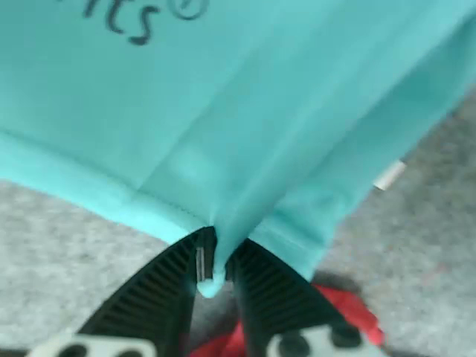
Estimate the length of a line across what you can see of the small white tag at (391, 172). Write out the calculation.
Physical size ≈ 1.4 cm
Endpoints: (377, 187), (402, 162)
Size in pixels = √((402 − 377)² + (187 − 162)²) = 35 px
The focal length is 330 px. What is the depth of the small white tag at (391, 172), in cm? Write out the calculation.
Depth = focal length × physical size ÷ size in pixels = 330 × 1.4 ÷ 35 = 13.2 cm
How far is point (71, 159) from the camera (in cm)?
12.7
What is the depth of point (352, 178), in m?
0.135
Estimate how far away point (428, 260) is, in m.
0.163
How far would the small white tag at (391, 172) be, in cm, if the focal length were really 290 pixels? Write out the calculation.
Depth = focal length × physical size ÷ size in pixels = 290 × 1.4 ÷ 35 = 11.6 cm
